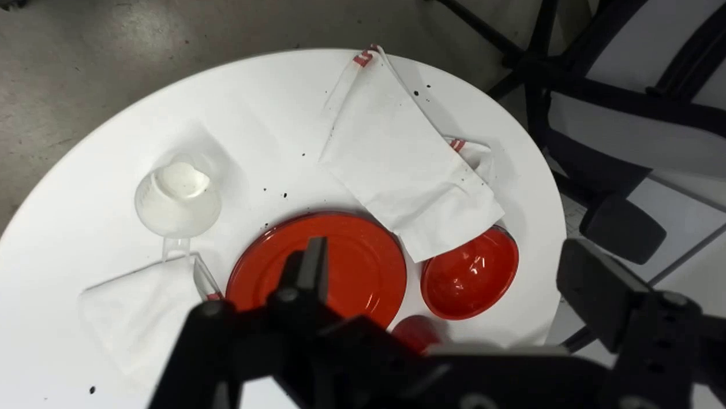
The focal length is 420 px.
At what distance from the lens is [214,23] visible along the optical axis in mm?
1095

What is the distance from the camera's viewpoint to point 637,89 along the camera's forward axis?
0.692 m

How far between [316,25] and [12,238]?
0.915 metres

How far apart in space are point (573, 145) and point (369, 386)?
847 millimetres

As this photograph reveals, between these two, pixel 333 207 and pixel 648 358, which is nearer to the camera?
pixel 648 358

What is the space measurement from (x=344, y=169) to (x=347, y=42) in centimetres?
78.9

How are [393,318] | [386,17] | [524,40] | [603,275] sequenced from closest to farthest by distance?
[603,275], [393,318], [386,17], [524,40]

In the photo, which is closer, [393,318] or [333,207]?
[333,207]

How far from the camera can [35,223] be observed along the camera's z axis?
46.9 centimetres

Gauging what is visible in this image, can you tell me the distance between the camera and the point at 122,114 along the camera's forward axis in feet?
1.492

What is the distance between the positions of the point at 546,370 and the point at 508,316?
72.2cm

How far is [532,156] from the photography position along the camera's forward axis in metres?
0.629

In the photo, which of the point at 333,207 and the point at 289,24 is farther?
the point at 289,24

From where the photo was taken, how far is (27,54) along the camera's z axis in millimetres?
1002

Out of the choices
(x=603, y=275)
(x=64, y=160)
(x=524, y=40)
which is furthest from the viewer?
(x=524, y=40)

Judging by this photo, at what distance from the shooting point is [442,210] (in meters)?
0.551

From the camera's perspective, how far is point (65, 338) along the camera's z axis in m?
0.531

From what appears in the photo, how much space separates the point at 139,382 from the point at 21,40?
0.898 meters

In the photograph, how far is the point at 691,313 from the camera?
101 millimetres

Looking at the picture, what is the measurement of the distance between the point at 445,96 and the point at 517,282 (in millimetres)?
359

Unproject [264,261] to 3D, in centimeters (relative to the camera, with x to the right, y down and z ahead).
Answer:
(-12.6, 7.3, 54.2)

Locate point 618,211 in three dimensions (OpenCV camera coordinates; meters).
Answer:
(0.448, 0.012, 0.744)

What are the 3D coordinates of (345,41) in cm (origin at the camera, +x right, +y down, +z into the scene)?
(-4.8, -46.5, 120.5)
